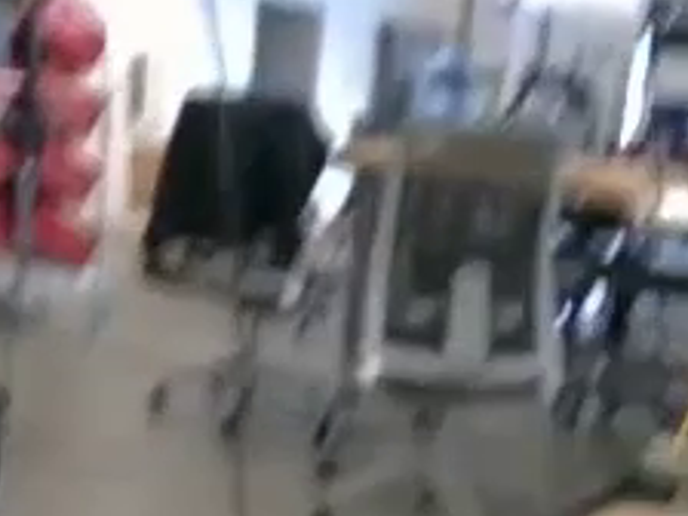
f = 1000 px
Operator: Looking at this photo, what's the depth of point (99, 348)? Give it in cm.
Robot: 370.0cm.
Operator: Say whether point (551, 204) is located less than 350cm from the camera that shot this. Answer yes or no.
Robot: Yes.
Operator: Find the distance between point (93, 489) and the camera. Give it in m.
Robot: 2.494m.
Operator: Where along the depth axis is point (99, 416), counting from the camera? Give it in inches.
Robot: 118.6in.
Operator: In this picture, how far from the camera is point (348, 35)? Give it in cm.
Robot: 386.4cm.
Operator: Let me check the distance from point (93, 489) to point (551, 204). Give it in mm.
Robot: 1354mm.
